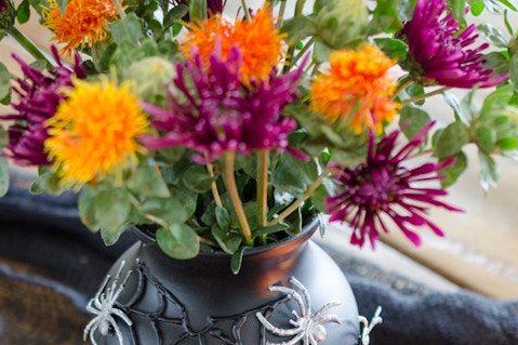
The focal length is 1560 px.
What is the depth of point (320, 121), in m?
0.74
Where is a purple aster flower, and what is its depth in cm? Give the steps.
Location: (225, 110)
Edge pixels: (147, 113), (296, 95)
Span in the image = √((296 − 147)² + (113 − 95)²) = 150 px
Physical span ≈ 6.9 cm
Depth = focal length × physical span / span in the image = 1560 × 6.9 / 150 = 71.8 cm
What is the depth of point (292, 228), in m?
0.86
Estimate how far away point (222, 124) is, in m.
0.71
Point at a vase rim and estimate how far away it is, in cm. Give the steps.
Location: (250, 250)
Edge pixels: (142, 241), (319, 226)
Span in the image = √((319 − 142)² + (241 − 226)²) = 178 px
Physical span ≈ 9.8 cm
Depth = focal length × physical span / span in the image = 1560 × 9.8 / 178 = 85.9 cm
